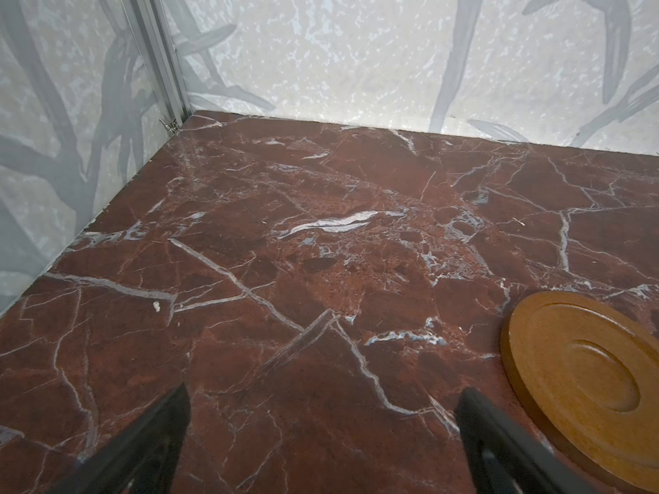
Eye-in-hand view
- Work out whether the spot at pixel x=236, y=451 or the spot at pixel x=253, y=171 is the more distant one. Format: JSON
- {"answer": "spot at pixel x=253, y=171"}
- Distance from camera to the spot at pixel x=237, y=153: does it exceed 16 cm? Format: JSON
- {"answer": true}
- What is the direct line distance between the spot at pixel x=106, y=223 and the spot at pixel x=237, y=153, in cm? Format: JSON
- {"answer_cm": 14.9}
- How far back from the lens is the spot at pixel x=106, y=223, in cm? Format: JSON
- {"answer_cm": 24.3}
